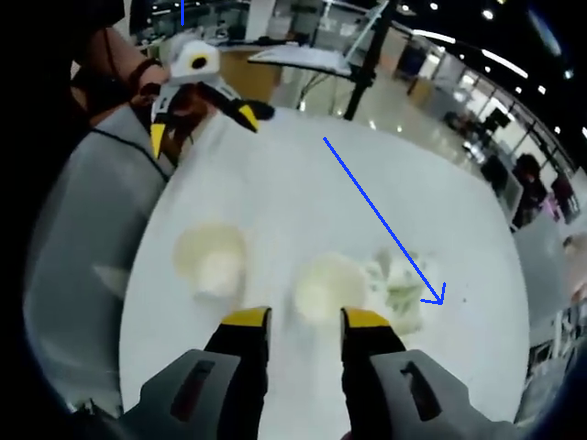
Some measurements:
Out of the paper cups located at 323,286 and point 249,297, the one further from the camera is point 249,297.
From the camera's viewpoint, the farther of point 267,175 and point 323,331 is point 267,175.
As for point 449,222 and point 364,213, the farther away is point 449,222.
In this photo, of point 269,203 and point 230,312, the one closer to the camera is point 230,312.
